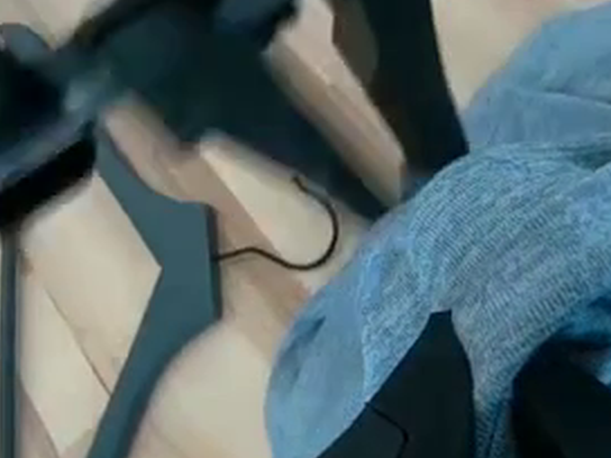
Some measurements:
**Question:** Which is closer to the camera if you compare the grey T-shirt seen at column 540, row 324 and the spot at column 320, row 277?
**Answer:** The grey T-shirt seen at column 540, row 324.

